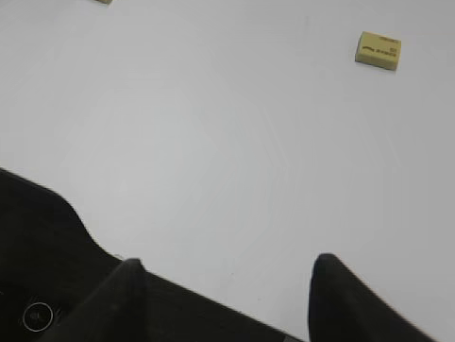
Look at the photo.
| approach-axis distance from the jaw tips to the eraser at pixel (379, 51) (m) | 0.271 |
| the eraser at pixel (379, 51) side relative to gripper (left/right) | right |
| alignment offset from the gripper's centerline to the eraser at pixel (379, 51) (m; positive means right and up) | [0.119, 0.025] |
